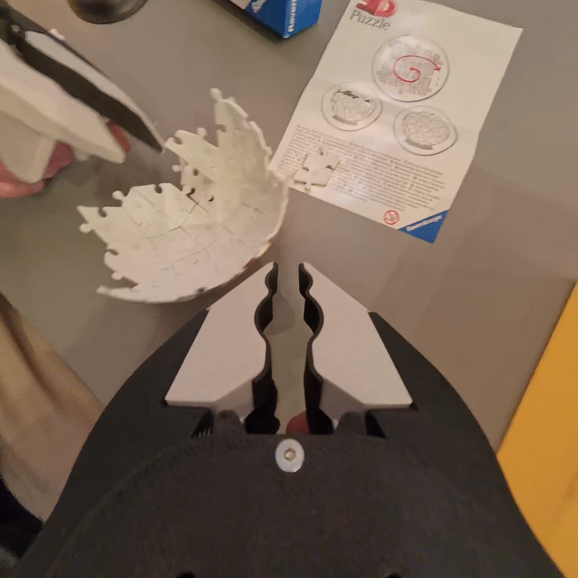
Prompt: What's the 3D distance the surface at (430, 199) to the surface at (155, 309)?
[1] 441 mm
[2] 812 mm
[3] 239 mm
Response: 3

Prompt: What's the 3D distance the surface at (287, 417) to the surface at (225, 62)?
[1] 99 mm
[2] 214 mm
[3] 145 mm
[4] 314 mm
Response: 4

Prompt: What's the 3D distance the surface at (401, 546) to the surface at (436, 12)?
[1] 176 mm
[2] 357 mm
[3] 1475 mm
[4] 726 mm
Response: 2

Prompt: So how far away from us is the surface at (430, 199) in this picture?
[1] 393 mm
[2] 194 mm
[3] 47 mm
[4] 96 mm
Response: 2

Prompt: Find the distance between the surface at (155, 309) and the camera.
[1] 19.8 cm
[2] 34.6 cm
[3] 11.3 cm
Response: 1

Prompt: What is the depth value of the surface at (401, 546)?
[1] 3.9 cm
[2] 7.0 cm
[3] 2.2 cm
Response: 1

